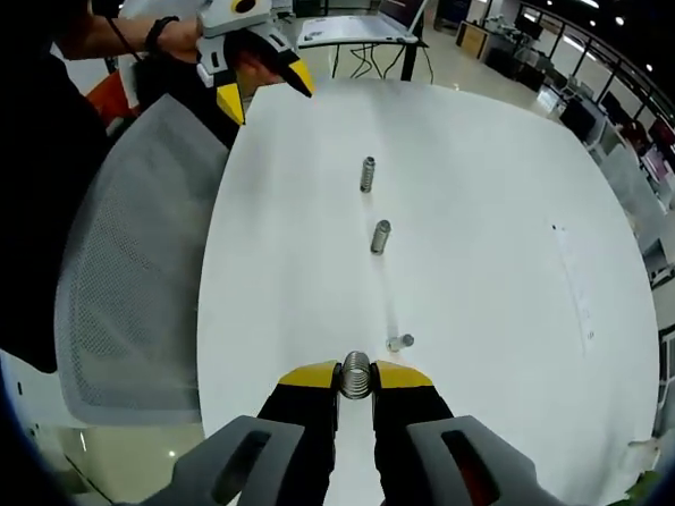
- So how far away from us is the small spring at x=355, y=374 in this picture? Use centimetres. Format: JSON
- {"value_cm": 10.9}
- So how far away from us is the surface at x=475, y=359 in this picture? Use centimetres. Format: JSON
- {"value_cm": 22.8}
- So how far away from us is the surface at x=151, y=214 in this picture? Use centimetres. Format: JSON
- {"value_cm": 26.3}
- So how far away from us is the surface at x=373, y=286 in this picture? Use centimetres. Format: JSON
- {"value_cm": 27.0}
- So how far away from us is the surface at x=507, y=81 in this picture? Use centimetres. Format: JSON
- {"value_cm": 254.2}
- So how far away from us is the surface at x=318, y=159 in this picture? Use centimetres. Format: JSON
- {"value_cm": 36.0}
